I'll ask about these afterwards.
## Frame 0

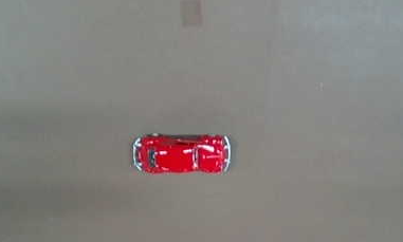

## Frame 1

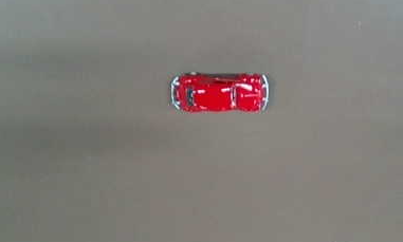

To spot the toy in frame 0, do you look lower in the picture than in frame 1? yes
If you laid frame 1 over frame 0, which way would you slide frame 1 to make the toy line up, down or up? down
